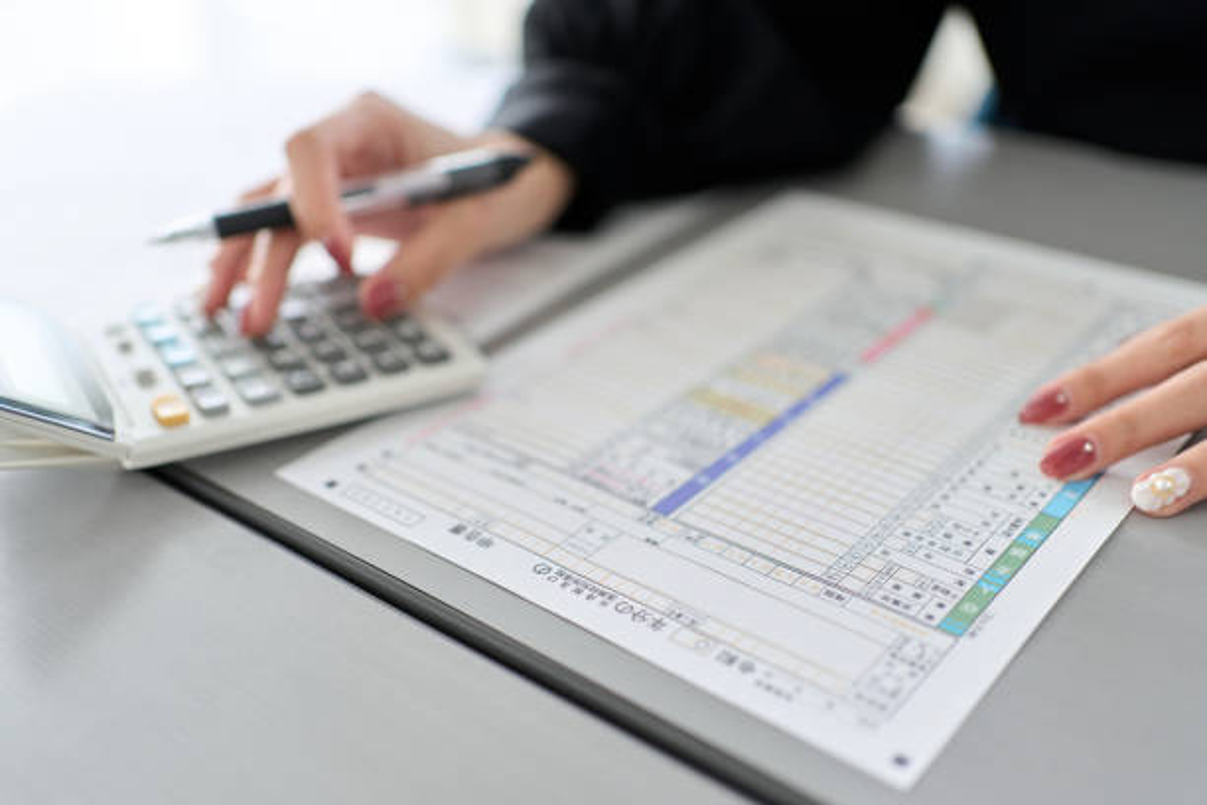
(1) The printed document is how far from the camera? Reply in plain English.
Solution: Maybe 46.1 cm.
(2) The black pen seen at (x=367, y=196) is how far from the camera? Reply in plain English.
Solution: Maybe 53.3 cm.
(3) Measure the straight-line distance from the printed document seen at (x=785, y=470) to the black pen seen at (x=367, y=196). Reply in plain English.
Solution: About 16.8 cm.
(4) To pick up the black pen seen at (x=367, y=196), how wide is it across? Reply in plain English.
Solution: Somewhere near 1.0 cm.
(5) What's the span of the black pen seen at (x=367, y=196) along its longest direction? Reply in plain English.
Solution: 12.5 cm, roughly.
